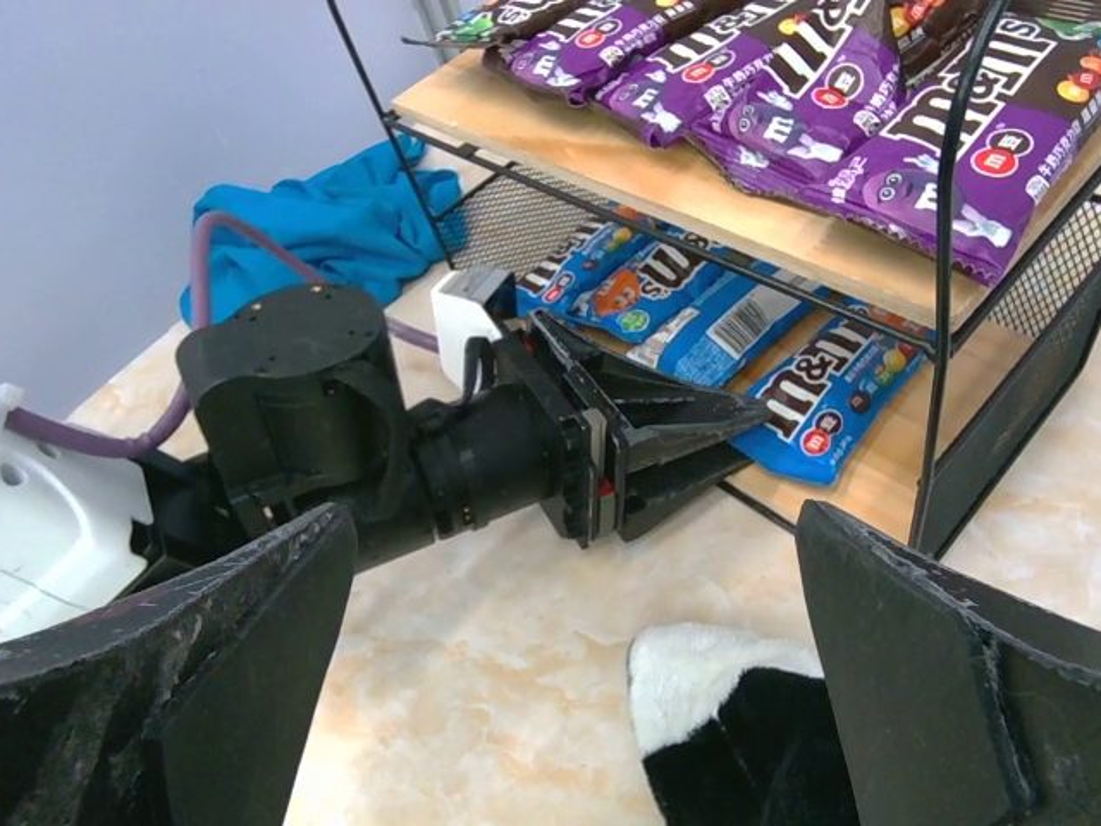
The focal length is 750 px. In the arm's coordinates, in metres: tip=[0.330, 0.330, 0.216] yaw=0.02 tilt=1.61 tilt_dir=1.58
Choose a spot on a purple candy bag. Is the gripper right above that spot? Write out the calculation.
Purple candy bag: at (678, 85)
Spot straight below the gripper: (697, 786)
Gap right in the image ~ 0.036 m, after correcting for the viewing angle (in raw pixels, the point is left of the landing spot)
Gap up in the image ~ 0.186 m
Image right, in the arm's axes = (cos(yaw), sin(yaw)) = (cos(0.02), sin(0.02)) = (1.000, 0.020)
Image up, in the arm's axes = (-sin(yaw), cos(yaw)) = (-0.020, 1.000)
Move = gap right * image right + gap up * image up = 0.036 * (1.000, 0.020) + 0.186 * (-0.020, 1.000) = (0.032, 0.187) m
Goal = tip + move = (0.330, 0.330) + (0.032, 0.187) = (0.362, 0.517) m
Distance to move = sqrt(0.032**2 + 0.187**2) = 0.190 m
Lined up (within 0.02 m)? 0.190 >= 0.02, so no
